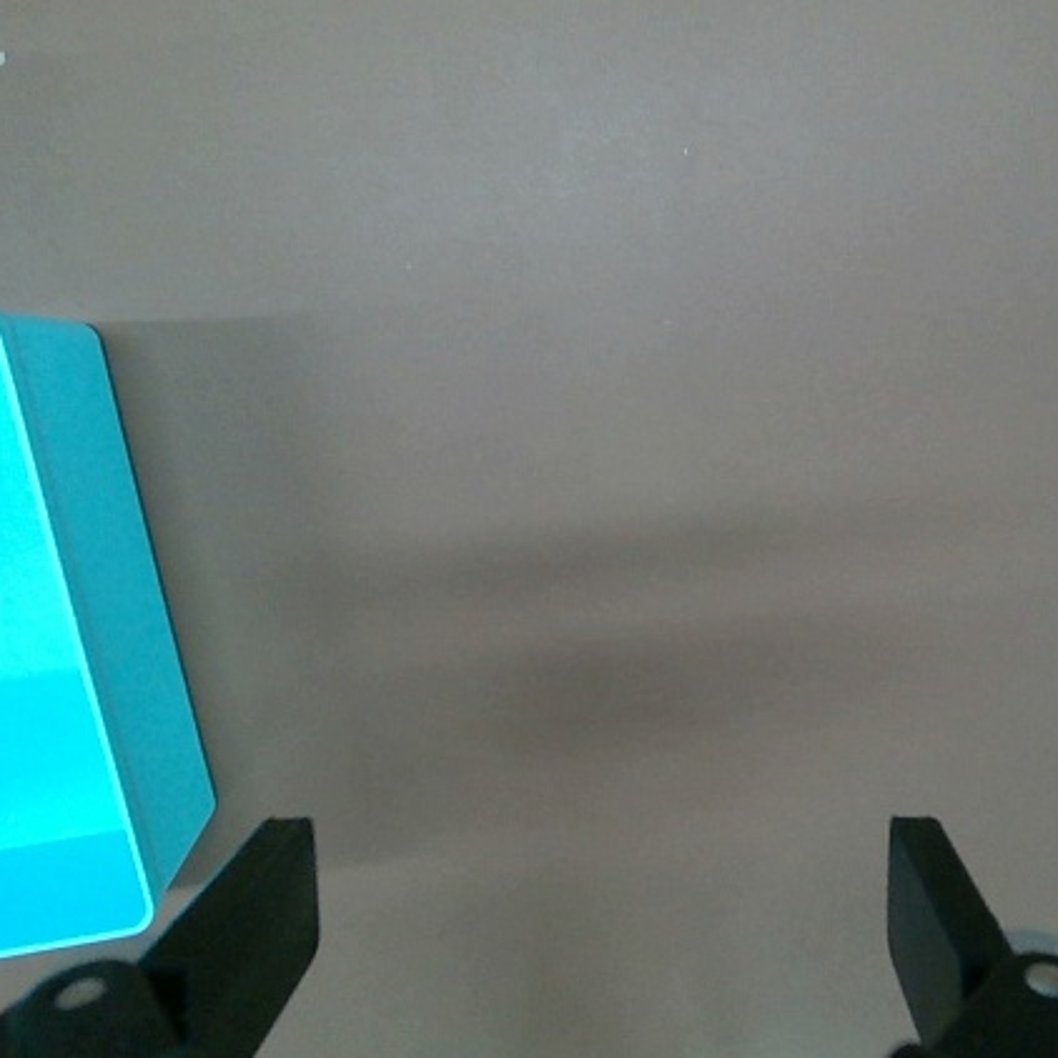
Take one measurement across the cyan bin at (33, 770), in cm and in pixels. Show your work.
Real size ≈ 33.5 cm
Edge pixels: (35, 319), (35, 951)
Apparent size = 951 − 319 = 632 px
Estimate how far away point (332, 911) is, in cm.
61.3
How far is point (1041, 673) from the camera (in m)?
0.60
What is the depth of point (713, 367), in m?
0.56
